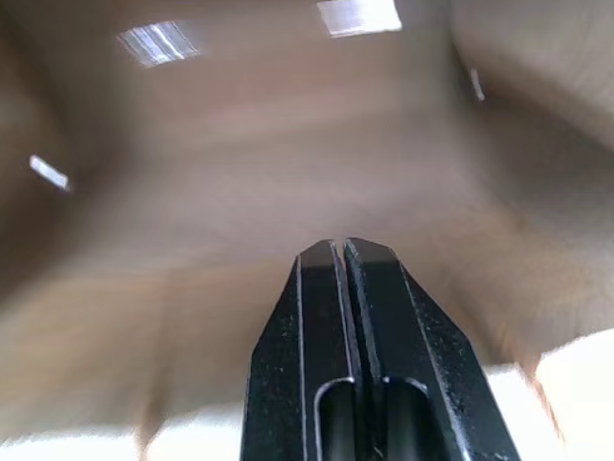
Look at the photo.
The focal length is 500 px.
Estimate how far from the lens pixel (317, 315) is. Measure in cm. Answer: roughly 7.3 centimeters
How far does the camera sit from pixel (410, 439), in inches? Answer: roughly 2.5 inches
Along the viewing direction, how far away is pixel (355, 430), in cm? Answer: roughly 6.5 centimeters
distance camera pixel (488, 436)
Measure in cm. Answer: roughly 6.1 centimeters
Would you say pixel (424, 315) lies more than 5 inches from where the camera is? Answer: no
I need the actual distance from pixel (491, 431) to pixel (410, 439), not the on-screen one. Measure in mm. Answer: roughly 10 millimeters
